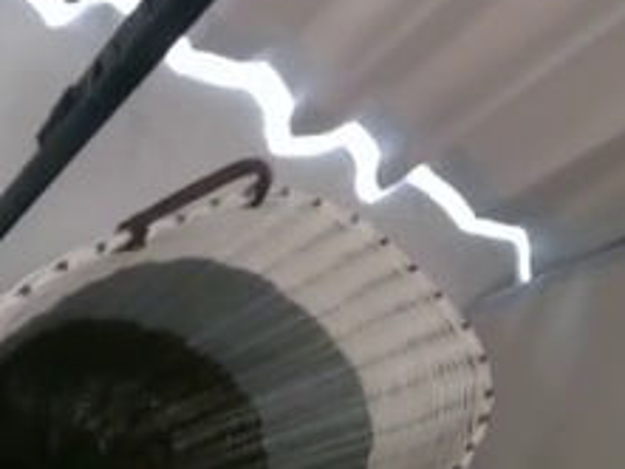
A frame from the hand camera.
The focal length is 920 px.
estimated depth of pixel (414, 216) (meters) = 1.67
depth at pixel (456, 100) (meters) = 1.52
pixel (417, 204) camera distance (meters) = 1.69
